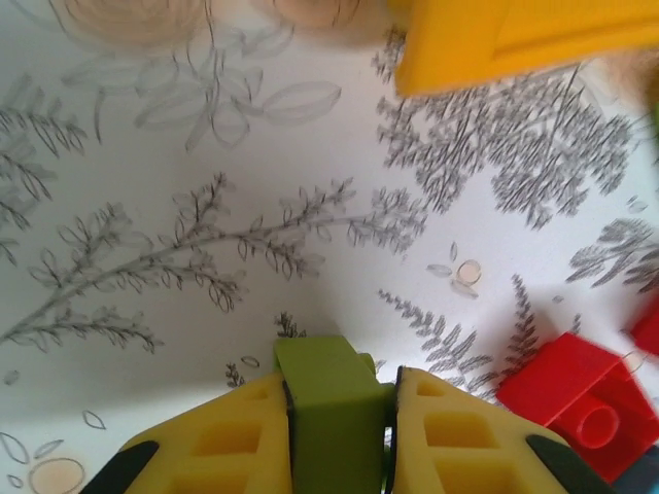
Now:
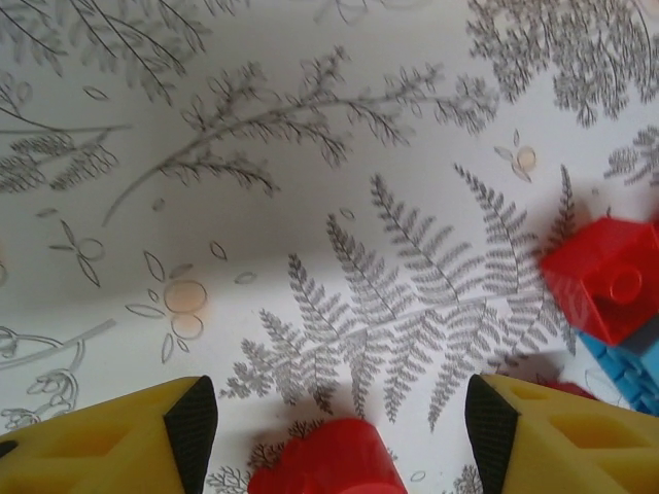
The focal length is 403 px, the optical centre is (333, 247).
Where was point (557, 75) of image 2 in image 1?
[496, 175]
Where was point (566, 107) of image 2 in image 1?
[512, 209]
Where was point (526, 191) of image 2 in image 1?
[473, 309]
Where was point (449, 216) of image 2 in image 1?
[378, 349]
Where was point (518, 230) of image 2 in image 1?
[467, 353]
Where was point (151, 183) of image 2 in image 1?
[0, 355]
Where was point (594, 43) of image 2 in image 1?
[538, 134]
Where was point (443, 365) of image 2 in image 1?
out of view
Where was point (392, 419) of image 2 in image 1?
out of view
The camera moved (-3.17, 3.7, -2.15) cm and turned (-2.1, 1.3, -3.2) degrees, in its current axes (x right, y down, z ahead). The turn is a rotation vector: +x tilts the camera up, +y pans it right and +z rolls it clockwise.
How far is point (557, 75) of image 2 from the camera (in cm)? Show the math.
In image 1: (496, 175)
Lens distortion: small
Without the rotation = (496, 175) rotated by (2.1, -1.3, 3.2) degrees = (491, 169)
Shift in y = 169 − 75 = 94 px
Pixels from centre = 169 − 247 = -78 px
Depth = (focal length × move down − pixels from centre × move ahead) / shift = (403 × 3.7 − (-78) × (-2.15)) / 94 = (1491.1 − 167.7) / 94 = 1323.4 / 94 = 14.1 cm
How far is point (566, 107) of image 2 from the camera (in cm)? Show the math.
In image 1: (512, 209)
Lens distortion: small
Without the rotation = (512, 209) rotated by (2.1, -1.3, 3.2) degrees = (504, 204)
Shift in y = 204 − 107 = 97 px
Pixels from centre = 204 − 247 = -43 px
Depth = (focal length × move down − pixels from centre × move ahead) / shift = (403 × 3.7 − (-43) × (-2.15)) / 97 = (1491.1 − 92.45) / 97 = 1398.65 / 97 = 14.4 cm
